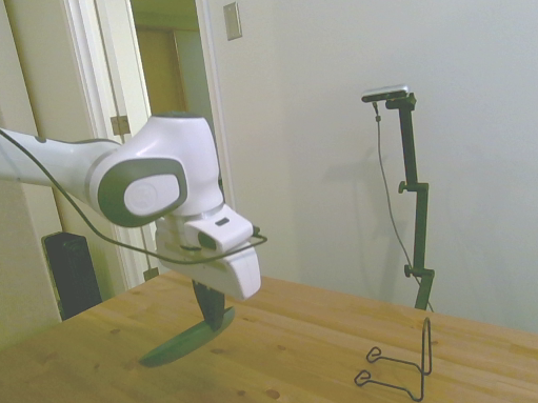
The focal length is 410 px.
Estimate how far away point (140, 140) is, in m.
0.510
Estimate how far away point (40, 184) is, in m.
0.535
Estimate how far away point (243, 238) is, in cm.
55.7
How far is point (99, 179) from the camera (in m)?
0.483
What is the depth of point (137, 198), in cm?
48.4
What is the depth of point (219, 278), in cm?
59.1
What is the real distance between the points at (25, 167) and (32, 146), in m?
0.027
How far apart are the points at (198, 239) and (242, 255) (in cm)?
6.3
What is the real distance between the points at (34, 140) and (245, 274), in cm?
31.7
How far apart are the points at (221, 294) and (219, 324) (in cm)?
6.1
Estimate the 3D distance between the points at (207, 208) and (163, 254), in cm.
15.9
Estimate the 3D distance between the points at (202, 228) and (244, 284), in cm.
9.4
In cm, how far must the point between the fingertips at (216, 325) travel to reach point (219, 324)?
1.3
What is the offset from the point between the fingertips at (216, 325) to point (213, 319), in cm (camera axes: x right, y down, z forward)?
-0.3, -1.6, -2.3
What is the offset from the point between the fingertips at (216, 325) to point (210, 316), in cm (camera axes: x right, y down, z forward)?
-0.8, -2.0, -2.0
